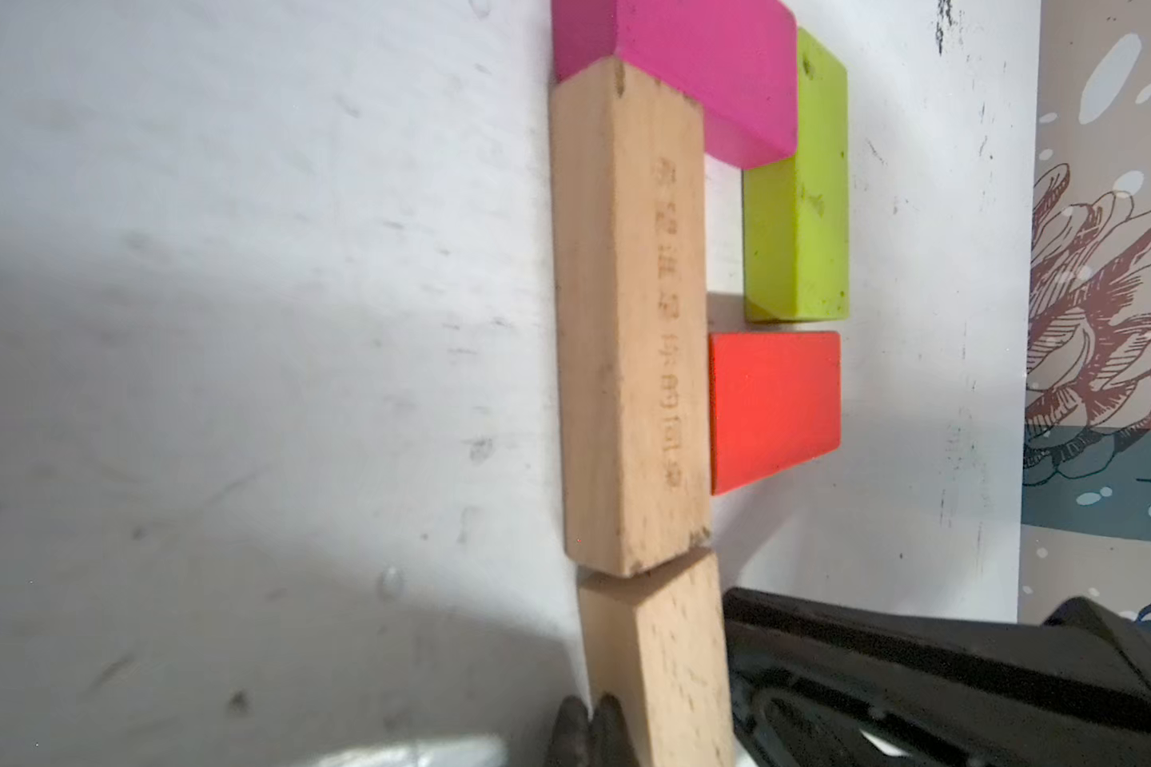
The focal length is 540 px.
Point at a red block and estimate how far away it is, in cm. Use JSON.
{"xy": [776, 393], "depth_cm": 11.9}
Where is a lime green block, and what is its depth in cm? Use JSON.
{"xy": [798, 190], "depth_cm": 12.4}
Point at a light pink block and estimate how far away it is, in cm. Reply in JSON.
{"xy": [664, 7], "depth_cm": 8.8}
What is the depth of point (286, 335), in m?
0.064
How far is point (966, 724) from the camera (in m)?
0.093
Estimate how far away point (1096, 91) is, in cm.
46.5
